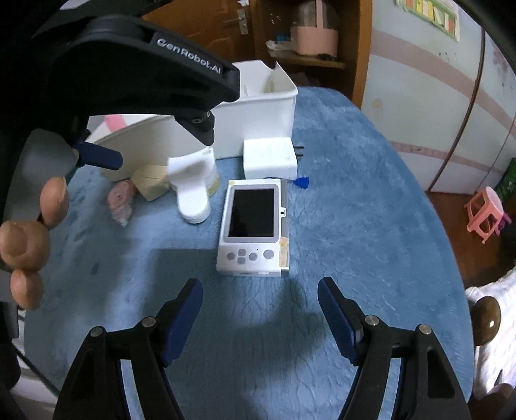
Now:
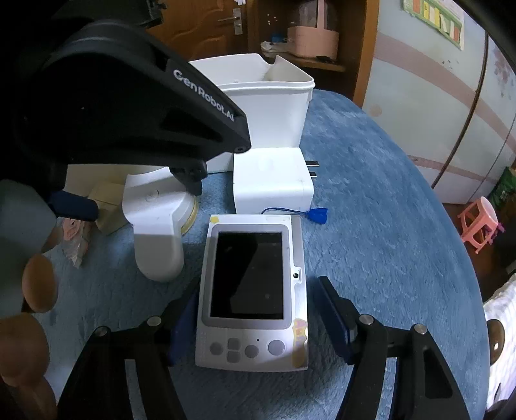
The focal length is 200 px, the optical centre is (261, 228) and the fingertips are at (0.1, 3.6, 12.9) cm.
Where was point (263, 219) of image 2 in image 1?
[263, 181]
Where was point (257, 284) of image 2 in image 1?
[258, 217]
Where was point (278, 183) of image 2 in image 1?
[273, 160]
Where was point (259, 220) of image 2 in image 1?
[260, 182]
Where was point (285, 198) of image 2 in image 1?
[278, 170]
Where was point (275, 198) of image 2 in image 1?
[272, 170]
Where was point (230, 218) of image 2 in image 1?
[241, 181]
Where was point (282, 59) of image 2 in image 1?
[279, 65]
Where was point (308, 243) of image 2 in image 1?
[295, 200]
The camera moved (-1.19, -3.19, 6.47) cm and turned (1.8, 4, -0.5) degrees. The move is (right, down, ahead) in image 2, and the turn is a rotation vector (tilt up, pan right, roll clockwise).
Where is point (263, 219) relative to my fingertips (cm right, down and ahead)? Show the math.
In image 1: (263, 181)
Lens distortion: small
Corrected for the turn = (263, 181) rotated by (-1.8, -4, 0.5) degrees = (249, 187)
Disparity in y = 187 - 219 = -32 px
Pixels from centre = 187 - 228 = -41 px
Depth = (focal length * move down - pixels from centre * move ahead) / disparity = (200 * (-3.19) - (-41) * 6.47) / (-32) = (-638 - (-265.27)) / (-32) = -372.73 / (-32) = 11.6 cm
Right of the camera = (x - centre x) * depth / focal length = (263 - 261) * 11.6 / 200 = 0.1 cm
Down from the camera = (y - centre y) * depth / focal length = (219 - 228) * 11.6 / 200 = -0.5 cm
From the fingertips = (right, down, depth) - fingertips = (0.1, -0.5, 11.6) - (0.1, 3.6, 12.9) = (0.0, -4.1, -1.3) cm
If I closed now, would that point be between the fingertips? no
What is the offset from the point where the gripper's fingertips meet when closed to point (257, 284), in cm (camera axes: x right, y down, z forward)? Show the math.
In image 1: (258, 217)
Lens distortion: small
Corrected for the turn = (258, 217) rotated by (-1.8, -4, 0.5) degrees = (244, 223)
Disparity in y = 223 - 284 = -61 px
Pixels from centre = 223 - 228 = -5 px
Depth = (focal length * move down - pixels from centre * move ahead) / disparity = (200 * (-3.19) - (-5) * 6.47) / (-61) = (-638 - (-32.35)) / (-61) = -605.65 / (-61) = 9.9 cm
Right of the camera = (x - centre x) * depth / focal length = (257 - 261) * 9.9 / 200 = -0.2 cm
Down from the camera = (y - centre y) * depth / focal length = (284 - 228) * 9.9 / 200 = 2.8 cm
From the fingertips = (right, down, depth) - fingertips = (-0.2, 2.8, 9.9) - (0.1, 3.6, 12.9) = (-0.3, -0.8, -3.0) cm
If I closed now, would that point be between the fingertips? maybe
